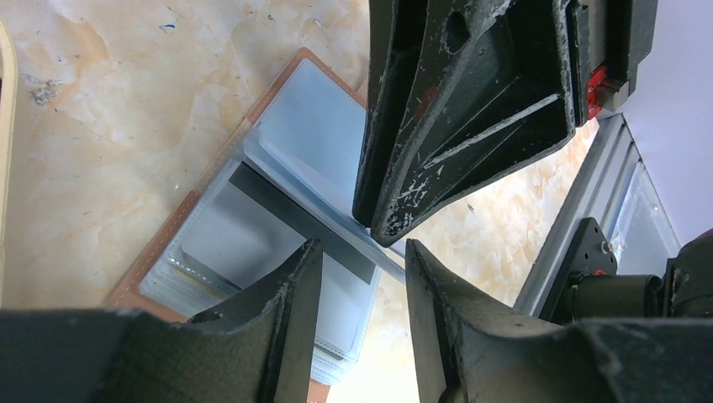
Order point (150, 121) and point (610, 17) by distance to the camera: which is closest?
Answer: point (610, 17)
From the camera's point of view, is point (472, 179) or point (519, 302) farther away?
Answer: point (519, 302)
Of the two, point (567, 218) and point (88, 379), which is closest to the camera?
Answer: point (88, 379)
